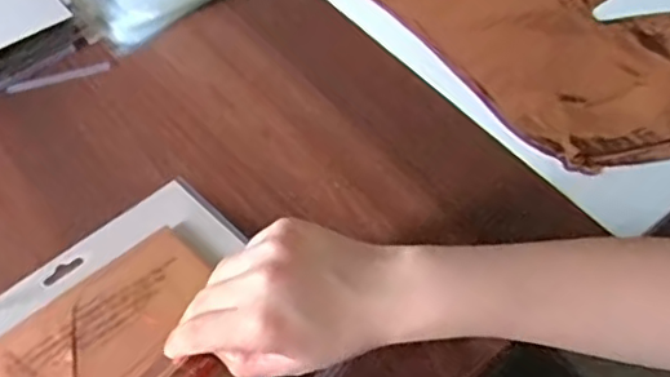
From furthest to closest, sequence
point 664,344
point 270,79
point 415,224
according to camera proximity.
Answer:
point 270,79 > point 415,224 > point 664,344

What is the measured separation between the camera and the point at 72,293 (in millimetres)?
447

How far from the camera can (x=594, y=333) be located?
386 millimetres

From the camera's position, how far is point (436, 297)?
374mm

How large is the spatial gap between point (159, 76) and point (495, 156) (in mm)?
269

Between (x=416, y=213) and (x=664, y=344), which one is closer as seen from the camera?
(x=664, y=344)

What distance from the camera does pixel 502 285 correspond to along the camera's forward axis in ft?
1.246

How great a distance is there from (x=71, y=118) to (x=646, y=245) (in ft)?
1.341

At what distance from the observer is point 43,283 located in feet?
1.520

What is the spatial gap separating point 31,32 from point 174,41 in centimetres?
11.3

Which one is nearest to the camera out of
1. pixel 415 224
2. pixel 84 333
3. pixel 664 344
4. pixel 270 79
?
pixel 664 344

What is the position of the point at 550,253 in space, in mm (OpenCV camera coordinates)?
(111, 34, 384)

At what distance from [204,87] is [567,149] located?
278 millimetres

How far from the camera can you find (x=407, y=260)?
37.8cm

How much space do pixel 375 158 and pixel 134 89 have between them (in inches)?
7.84

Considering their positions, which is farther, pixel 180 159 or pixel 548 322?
pixel 180 159

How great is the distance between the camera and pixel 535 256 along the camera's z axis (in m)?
0.384

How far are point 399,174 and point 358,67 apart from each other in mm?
114

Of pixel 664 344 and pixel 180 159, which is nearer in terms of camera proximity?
pixel 664 344

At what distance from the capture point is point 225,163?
52.4 cm

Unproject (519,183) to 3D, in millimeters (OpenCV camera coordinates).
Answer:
(130, -4, 523)

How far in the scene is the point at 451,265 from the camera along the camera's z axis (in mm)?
379

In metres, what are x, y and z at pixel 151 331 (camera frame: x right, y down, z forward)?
(-0.107, 0.083, 0.422)
